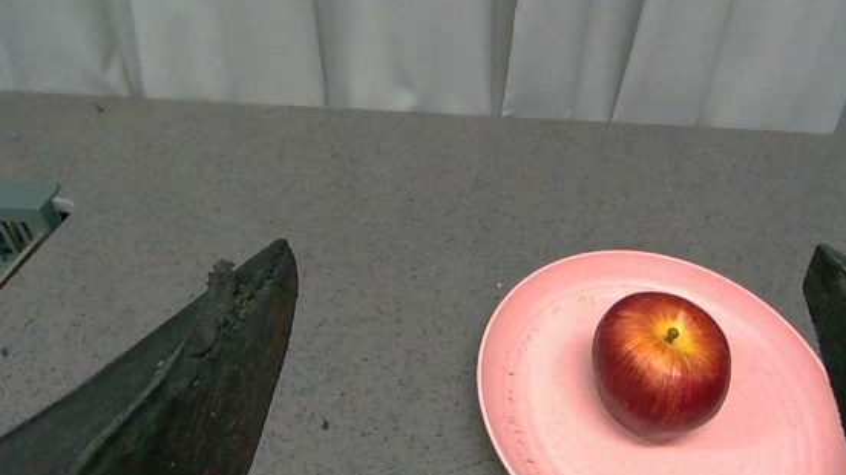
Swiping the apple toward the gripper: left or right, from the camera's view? left
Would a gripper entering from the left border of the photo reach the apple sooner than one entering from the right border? no
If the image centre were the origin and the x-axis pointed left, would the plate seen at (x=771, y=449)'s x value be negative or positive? negative
